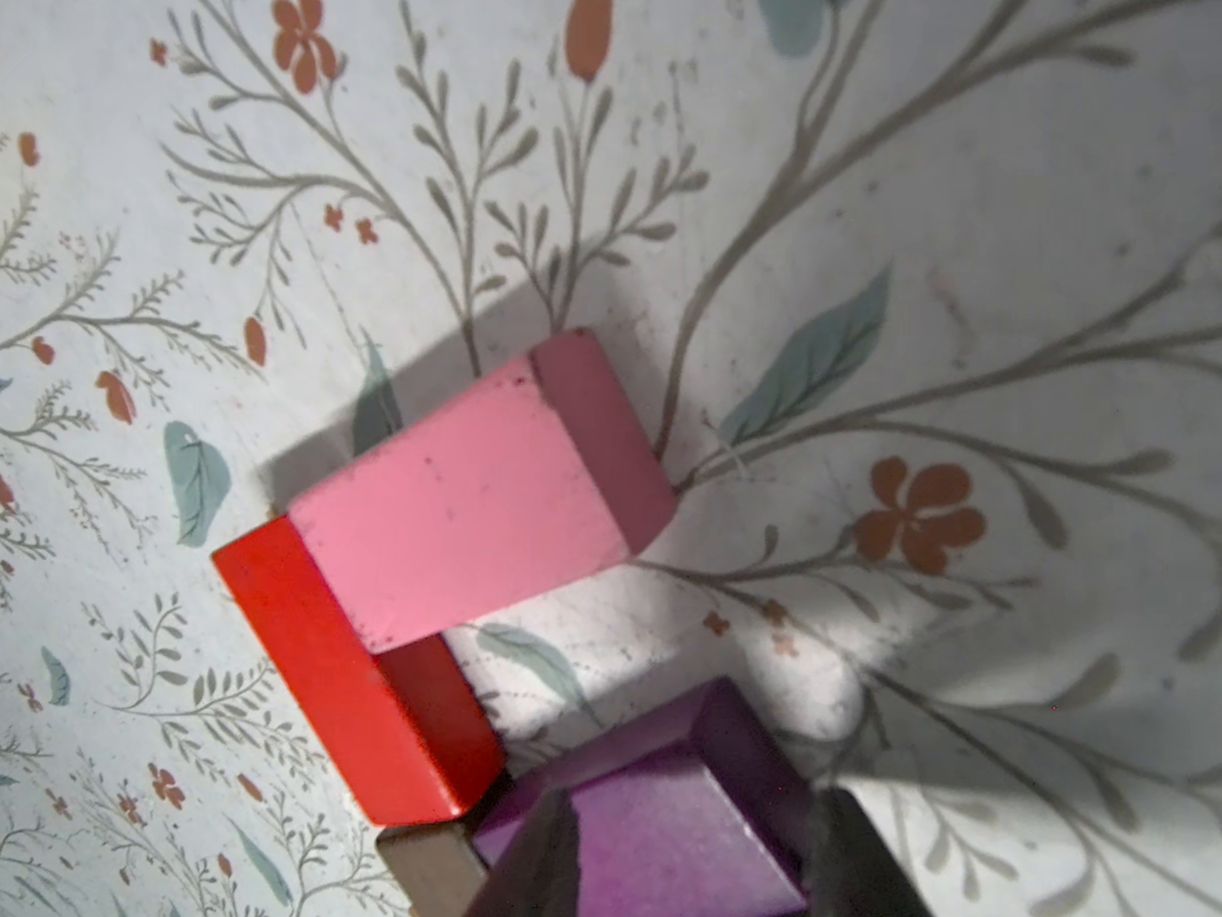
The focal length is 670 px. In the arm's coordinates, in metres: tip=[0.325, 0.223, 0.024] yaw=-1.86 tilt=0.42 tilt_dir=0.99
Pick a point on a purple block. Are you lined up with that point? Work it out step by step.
Purple block: at (688, 793)
Spot straight below the gripper: (714, 812)
Gap right in the image ~ -0.004 m
Gap up in the image ~ 0.002 m
Image right, in the arm's axes = (cos(yaw), sin(yaw)) = (cos(-1.86), sin(-1.86)) = (-0.285, -0.958)
Image up, in the arm's axes = (-sin(yaw), cos(yaw)) = (0.958, -0.285)
Move = gap right * image right + gap up * image up = -0.004 * (-0.285, -0.958) + 0.002 * (0.958, -0.285) = (0.003, 0.003) m
New position = tip + move = (0.325, 0.223) + (0.003, 0.003) = (0.328, 0.226) m
Distance to move = sqrt(0.003**2 + 0.003**2) = 0.004 m
Lined up (within 0.02 m)? 0.004 < 0.02, so yes
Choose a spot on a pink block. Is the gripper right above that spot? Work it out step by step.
Pink block: at (516, 494)
Spot straight below the gripper: (714, 812)
Gap right in the image ~ -0.028 m
Gap up in the image ~ 0.043 m
Image right, in the arm's axes = (cos(yaw), sin(yaw)) = (cos(-1.86), sin(-1.86)) = (-0.285, -0.958)
Image up, in the arm's axes = (-sin(yaw), cos(yaw)) = (0.958, -0.285)
Move = gap right * image right + gap up * image up = -0.028 * (-0.285, -0.958) + 0.043 * (0.958, -0.285) = (0.049, 0.015) m
New position = tip + move = (0.325, 0.223) + (0.049, 0.015) = (0.374, 0.238) m
Distance to move = sqrt(0.049**2 + 0.015**2) = 0.051 m
Lined up (within 0.02 m)? 0.051 >= 0.02, so no
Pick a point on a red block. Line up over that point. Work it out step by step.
Red block: at (397, 718)
Spot straight below the gripper: (714, 812)
Gap right in the image ~ -0.061 m
Gap up in the image ~ -0.005 m (measured parallel to the ground, though from here the point appears above the landing spot)
Image right, in the arm's axes = (cos(yaw), sin(yaw)) = (cos(-1.86), sin(-1.86)) = (-0.285, -0.958)
Image up, in the arm's axes = (-sin(yaw), cos(yaw)) = (0.958, -0.285)
Move = gap right * image right + gap up * image up = -0.061 * (-0.285, -0.958) + (-0.005) * (0.958, -0.285) = (0.013, 0.060) m
New position = tip + move = (0.325, 0.223) + (0.013, 0.060) = (0.338, 0.283) m
Distance to move = sqrt(0.013**2 + 0.060**2) = 0.061 m
Lined up before the move (within 0.02 m)? 0.061 >= 0.02, so no
